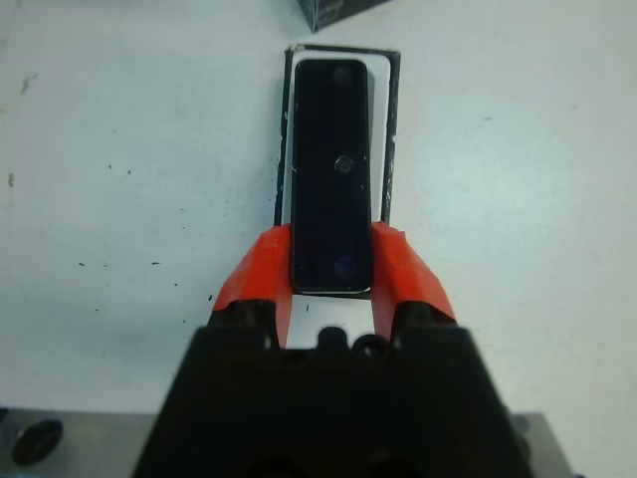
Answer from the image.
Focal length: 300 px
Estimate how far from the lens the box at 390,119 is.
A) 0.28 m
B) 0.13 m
B
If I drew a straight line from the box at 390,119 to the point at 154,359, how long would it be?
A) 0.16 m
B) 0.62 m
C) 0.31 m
A
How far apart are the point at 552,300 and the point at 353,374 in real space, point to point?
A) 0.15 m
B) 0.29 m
A
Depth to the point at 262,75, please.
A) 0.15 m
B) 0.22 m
A
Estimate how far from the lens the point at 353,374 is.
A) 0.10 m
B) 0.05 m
B
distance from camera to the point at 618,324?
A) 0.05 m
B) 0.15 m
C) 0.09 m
B
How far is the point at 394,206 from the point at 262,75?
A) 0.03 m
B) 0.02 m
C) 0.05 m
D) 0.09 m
D
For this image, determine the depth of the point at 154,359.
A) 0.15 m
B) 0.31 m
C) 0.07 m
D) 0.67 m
A
